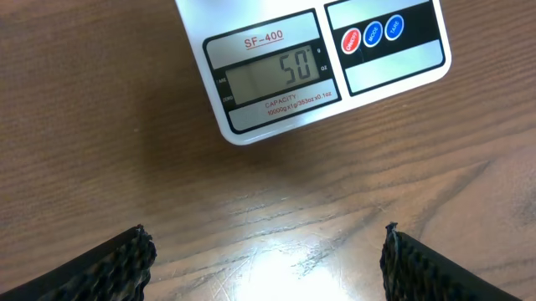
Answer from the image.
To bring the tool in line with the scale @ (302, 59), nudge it right.
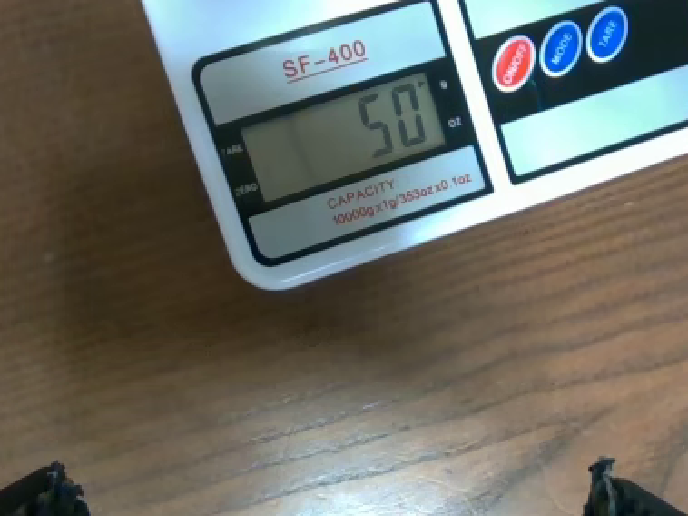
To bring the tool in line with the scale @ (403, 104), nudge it right.
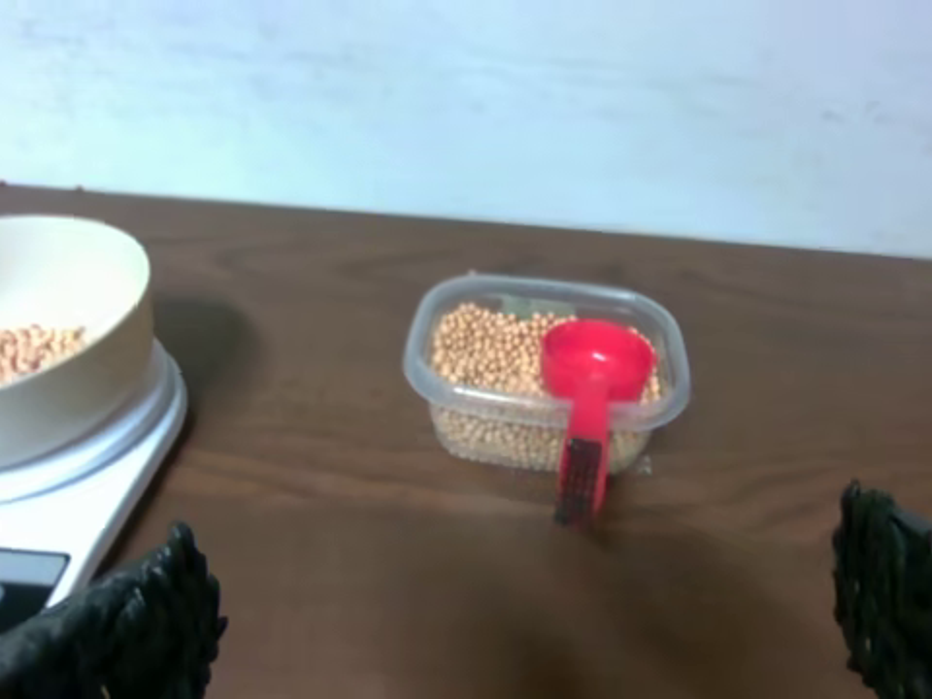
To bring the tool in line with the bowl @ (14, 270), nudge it left.
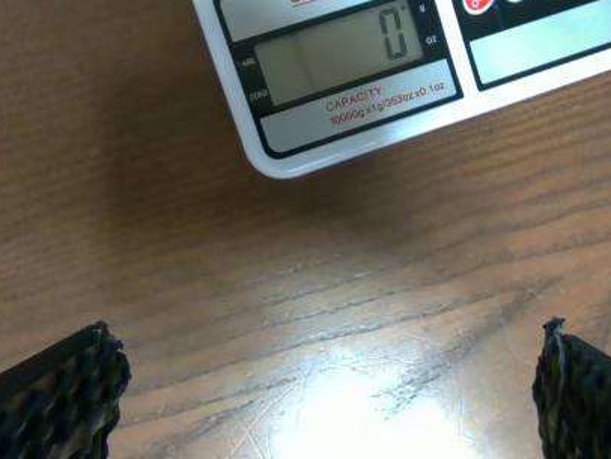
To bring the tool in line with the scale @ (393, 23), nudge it right.
